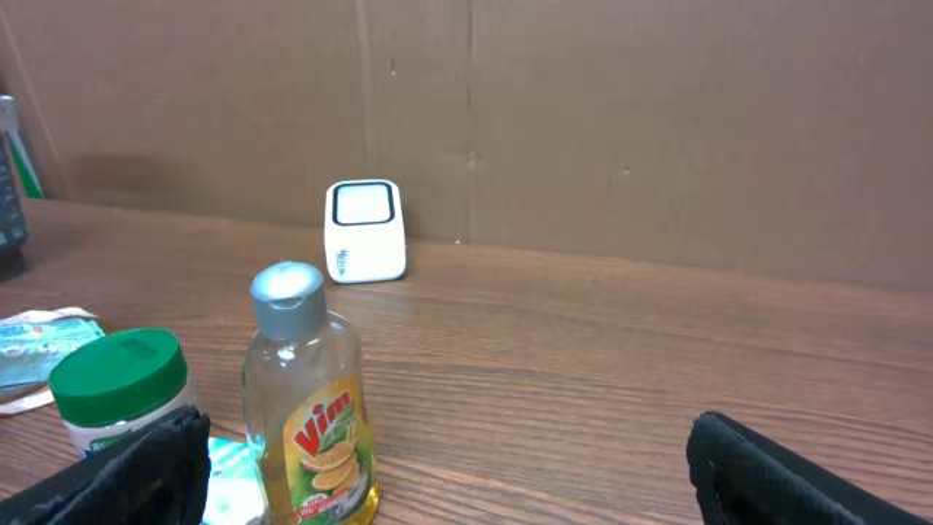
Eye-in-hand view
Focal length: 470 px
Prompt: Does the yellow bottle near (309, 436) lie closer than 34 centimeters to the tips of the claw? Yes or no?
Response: yes

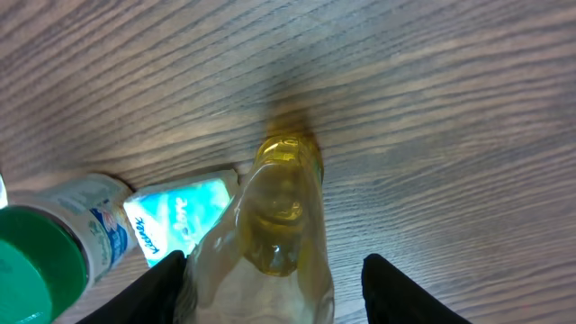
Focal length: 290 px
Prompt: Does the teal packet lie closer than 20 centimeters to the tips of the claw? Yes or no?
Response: yes

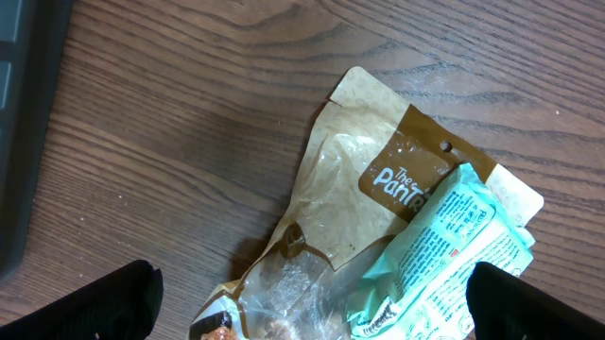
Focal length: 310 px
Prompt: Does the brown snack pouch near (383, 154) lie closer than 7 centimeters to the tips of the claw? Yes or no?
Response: no

